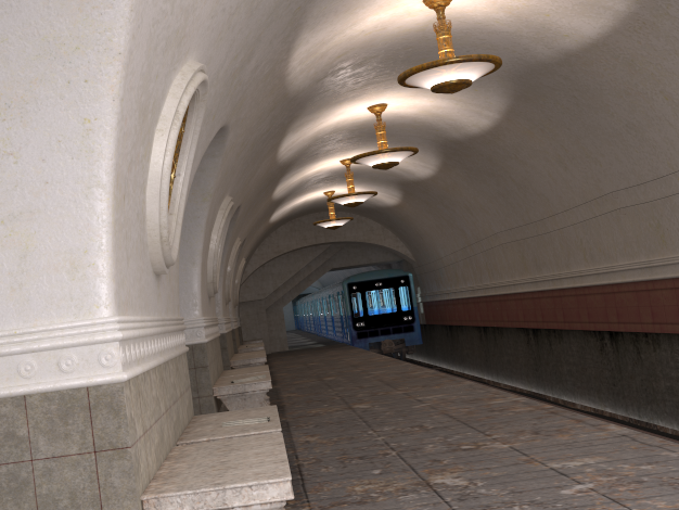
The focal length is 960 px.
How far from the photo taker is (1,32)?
138 inches

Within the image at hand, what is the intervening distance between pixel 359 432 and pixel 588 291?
7.23m

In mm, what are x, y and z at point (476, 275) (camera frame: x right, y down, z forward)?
(3065, 449, 21986)

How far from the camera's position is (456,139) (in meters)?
16.1

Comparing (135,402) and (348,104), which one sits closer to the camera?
(135,402)

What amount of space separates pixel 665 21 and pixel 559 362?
9.20 metres

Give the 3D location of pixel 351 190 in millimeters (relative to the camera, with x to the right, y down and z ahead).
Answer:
(238, -1269, 18987)

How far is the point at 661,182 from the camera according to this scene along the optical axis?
38.0 feet

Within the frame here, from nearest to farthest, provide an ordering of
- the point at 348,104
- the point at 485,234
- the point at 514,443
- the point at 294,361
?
1. the point at 514,443
2. the point at 348,104
3. the point at 485,234
4. the point at 294,361

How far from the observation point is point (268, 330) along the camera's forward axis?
30.7 m

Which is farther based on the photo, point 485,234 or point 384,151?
point 485,234

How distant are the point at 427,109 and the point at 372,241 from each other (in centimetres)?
1418

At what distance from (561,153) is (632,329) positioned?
2588 mm

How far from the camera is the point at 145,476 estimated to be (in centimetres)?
403

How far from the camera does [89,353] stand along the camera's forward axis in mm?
3743

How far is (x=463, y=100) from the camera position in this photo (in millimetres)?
13759

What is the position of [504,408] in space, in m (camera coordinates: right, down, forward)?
(1.55, 1.45, 9.25)

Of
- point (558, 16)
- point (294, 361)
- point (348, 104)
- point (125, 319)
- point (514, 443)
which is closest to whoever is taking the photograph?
point (125, 319)

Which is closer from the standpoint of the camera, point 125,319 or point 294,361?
point 125,319

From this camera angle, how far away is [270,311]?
30.7 metres

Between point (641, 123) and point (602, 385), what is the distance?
5443 millimetres

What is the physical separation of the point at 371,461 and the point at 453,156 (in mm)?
10818

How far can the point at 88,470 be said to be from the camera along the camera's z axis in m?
3.71
